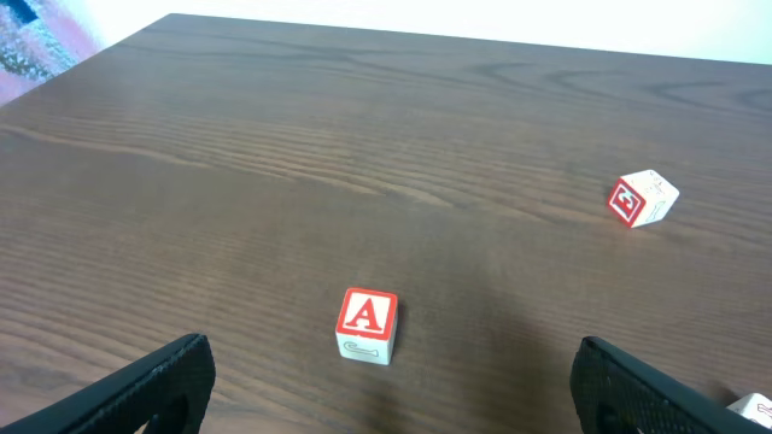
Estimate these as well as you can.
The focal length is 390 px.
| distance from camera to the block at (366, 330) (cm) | 21.2 |
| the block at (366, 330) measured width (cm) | 3.2 |
